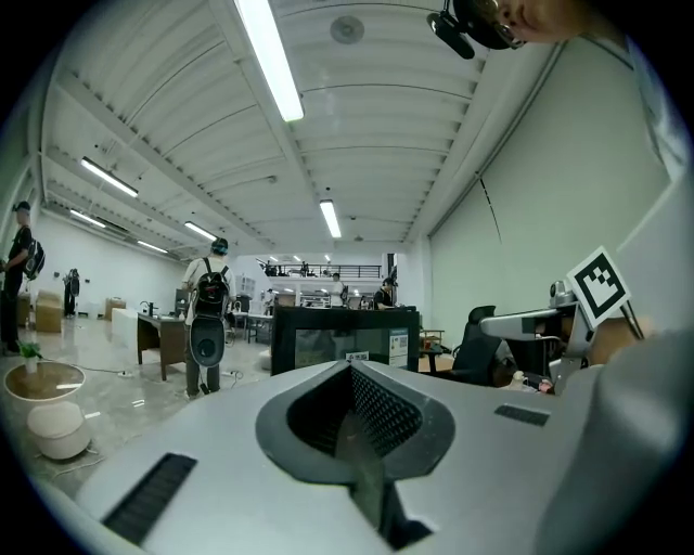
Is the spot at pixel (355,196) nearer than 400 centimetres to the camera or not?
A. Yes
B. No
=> A
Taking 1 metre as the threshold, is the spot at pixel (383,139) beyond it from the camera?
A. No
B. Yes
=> B
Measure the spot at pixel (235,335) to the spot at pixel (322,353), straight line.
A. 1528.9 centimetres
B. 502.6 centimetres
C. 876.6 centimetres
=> B
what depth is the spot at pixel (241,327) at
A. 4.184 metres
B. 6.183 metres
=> A
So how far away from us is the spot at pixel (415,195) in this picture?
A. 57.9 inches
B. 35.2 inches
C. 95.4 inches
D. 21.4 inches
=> C
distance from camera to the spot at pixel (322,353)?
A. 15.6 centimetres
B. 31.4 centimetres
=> B
